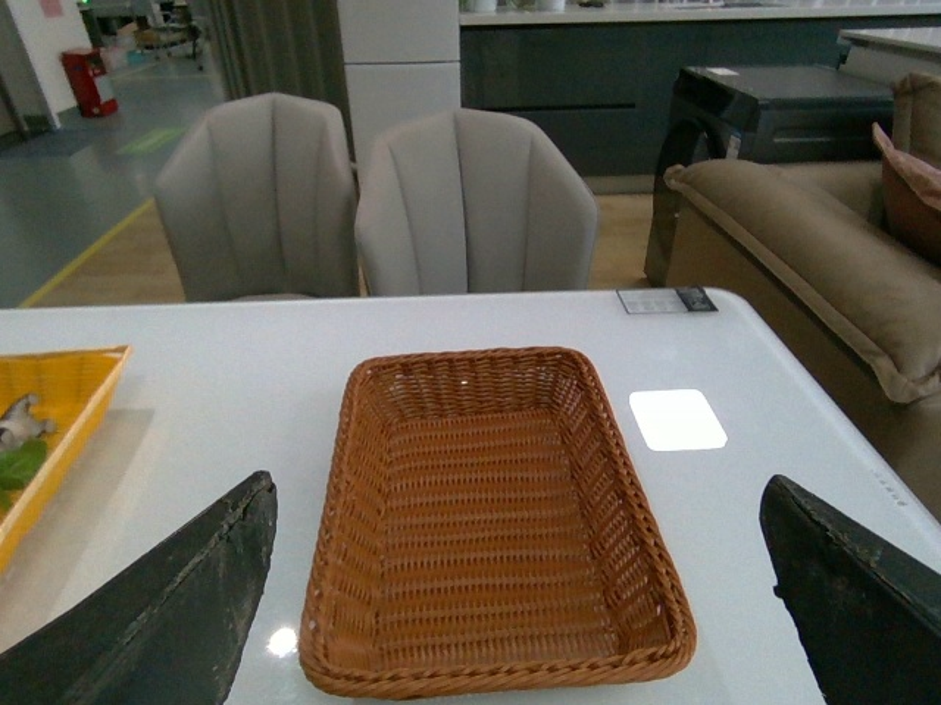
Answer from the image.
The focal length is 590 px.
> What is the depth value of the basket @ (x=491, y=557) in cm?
47.1cm
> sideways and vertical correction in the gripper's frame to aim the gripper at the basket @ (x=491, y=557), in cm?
right by 0.8cm and down by 30.4cm
